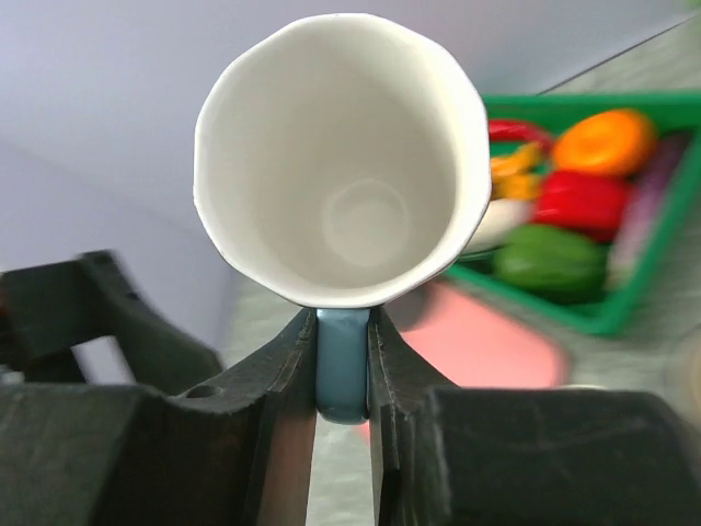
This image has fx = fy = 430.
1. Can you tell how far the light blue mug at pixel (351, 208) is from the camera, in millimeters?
171 millimeters.
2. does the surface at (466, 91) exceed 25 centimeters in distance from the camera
No.
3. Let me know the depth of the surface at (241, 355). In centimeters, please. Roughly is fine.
85 centimeters.
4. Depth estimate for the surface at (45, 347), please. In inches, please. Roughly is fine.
9 inches.
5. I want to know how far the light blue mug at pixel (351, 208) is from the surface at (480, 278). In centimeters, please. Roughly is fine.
32 centimeters.
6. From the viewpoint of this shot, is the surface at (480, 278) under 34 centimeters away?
No.
